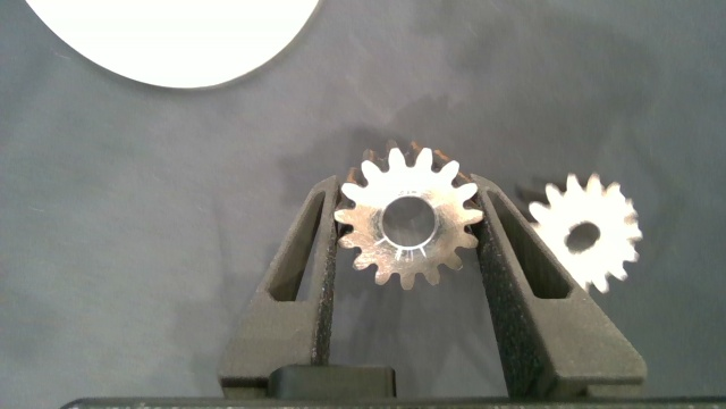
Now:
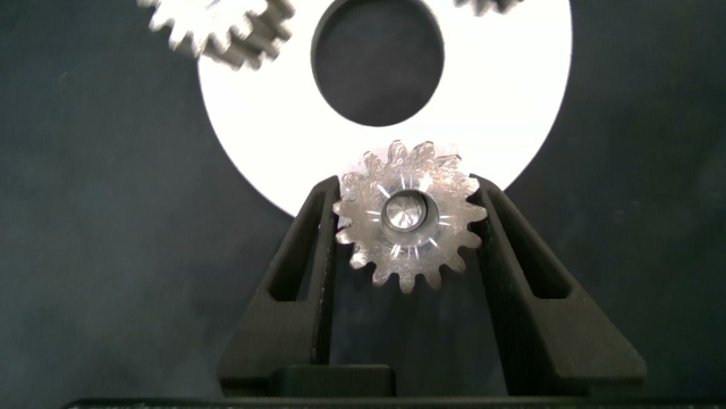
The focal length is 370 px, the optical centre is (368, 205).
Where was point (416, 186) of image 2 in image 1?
moved
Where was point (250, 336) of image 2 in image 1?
on the gripper
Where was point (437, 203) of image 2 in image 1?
moved
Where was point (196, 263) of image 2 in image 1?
[36, 140]
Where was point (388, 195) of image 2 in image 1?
moved
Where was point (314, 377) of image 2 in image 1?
on the gripper
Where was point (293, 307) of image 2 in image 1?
on the gripper
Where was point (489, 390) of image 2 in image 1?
hidden
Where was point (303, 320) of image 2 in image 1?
on the gripper
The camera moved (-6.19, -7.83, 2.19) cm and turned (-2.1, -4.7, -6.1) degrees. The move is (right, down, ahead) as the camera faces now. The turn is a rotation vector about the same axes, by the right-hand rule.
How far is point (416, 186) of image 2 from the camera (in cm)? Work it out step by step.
Same point in image 1: it moved, so can't triangulate
Estimated depth ≈ 10.0 cm
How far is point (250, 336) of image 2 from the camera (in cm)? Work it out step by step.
Same point in image 1: it moves with the camera, so can't triangulate
Estimated depth ≈ 6.8 cm
